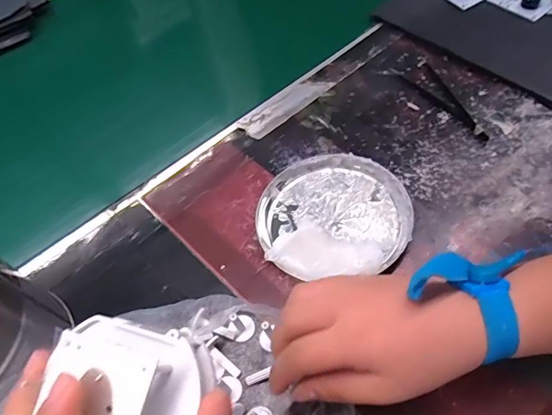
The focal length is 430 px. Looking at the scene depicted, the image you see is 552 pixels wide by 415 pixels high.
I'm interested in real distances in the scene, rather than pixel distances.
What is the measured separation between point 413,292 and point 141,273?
0.235m

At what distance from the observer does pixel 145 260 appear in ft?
1.228

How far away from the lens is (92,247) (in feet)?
1.279

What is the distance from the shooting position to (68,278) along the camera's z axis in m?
0.372

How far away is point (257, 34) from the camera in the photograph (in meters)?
0.956

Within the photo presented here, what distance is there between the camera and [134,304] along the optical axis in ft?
1.136

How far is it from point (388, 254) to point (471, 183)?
11.0 centimetres

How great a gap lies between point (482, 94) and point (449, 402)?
31.1cm

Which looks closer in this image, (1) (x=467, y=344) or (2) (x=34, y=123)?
(1) (x=467, y=344)

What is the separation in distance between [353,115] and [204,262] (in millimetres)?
214

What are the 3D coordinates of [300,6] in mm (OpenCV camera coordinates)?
(52, -404, 918)

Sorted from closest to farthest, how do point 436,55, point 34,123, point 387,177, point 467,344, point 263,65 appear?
1. point 467,344
2. point 387,177
3. point 436,55
4. point 34,123
5. point 263,65

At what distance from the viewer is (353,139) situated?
0.423m

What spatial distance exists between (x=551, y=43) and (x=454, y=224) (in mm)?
275

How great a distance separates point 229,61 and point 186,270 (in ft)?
2.340

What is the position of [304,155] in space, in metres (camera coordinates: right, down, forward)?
(0.028, -0.049, 0.422)

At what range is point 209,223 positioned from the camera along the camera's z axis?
0.387 m

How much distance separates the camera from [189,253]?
37.2 centimetres

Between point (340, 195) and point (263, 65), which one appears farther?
point (263, 65)

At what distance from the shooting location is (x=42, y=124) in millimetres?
766

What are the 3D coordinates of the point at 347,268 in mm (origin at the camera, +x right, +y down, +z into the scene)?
(54, 47, 323)

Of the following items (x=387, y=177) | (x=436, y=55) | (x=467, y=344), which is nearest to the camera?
(x=467, y=344)

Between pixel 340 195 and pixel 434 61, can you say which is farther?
pixel 434 61
